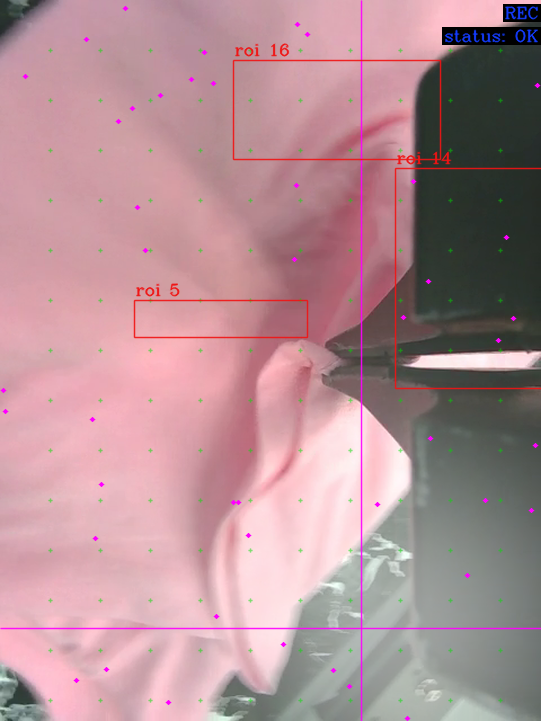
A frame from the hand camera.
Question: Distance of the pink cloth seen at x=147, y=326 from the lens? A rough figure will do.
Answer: Approximately 14 cm.

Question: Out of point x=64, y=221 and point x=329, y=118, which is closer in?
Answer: Closer: point x=64, y=221

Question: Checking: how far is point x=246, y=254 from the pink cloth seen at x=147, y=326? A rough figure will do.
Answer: Around 4 cm, point to point.

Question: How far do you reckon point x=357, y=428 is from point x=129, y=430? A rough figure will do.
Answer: Approximately 9 cm.

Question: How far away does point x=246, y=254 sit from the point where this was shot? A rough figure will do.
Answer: Roughly 15 cm.

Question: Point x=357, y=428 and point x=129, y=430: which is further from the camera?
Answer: Point x=357, y=428 sits farther back.

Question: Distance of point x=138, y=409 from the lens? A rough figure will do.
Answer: Close to 15 cm.

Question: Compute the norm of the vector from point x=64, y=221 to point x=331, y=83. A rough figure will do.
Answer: I'd say 10 cm.

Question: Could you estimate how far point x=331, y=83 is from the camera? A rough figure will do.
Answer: It's roughly 14 cm from the lens.

